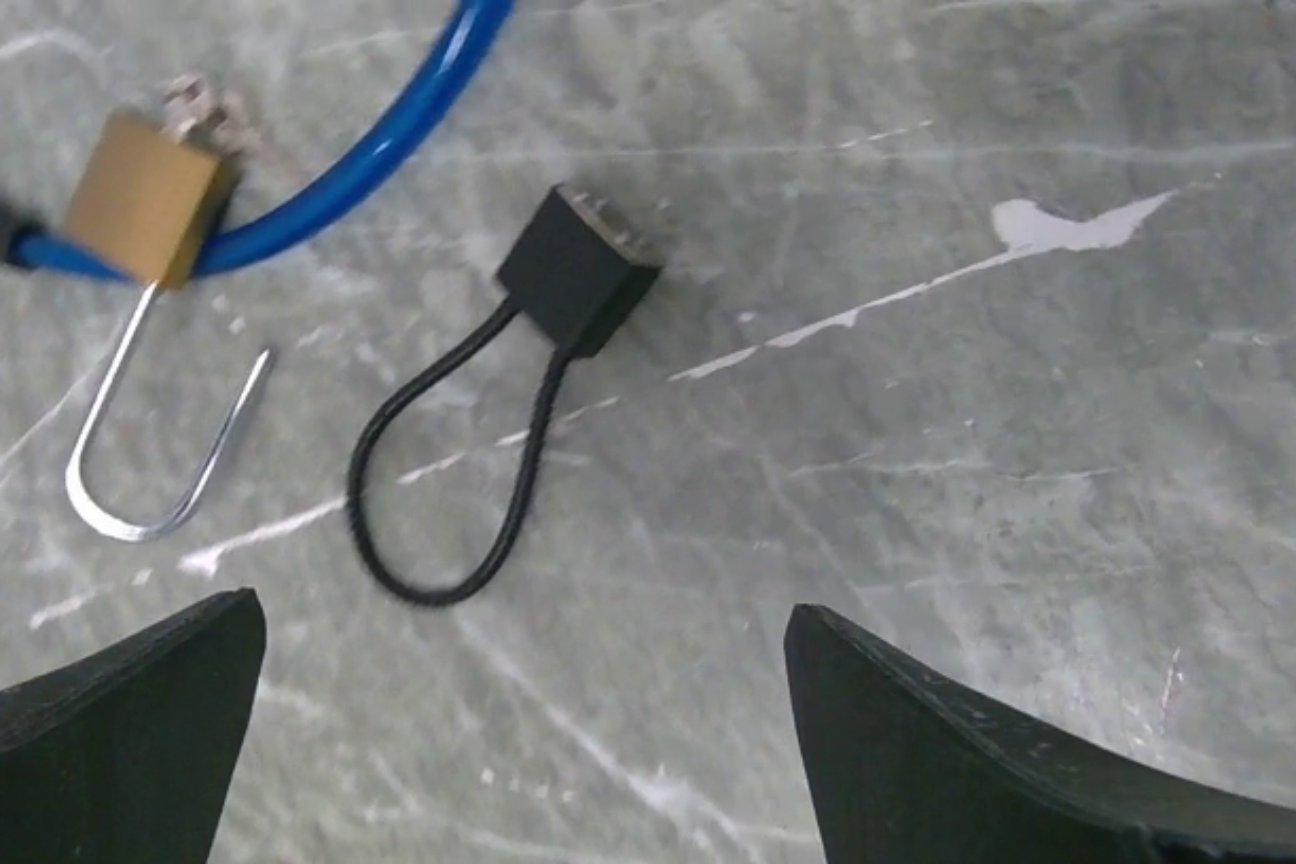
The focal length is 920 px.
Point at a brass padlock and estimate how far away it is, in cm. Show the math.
Pixel: (162, 181)
Endpoints: (113, 266), (179, 138)
Size in pixels = √((179 - 113)² + (266 - 138)²) = 144 px
Physical size ≈ 4.6 cm
Distance from the camera = focal length × physical size / size in pixels = 920 × 4.6 / 144 = 29.4 cm
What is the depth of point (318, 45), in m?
0.27
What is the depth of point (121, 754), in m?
0.10
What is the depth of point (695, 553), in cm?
25.0
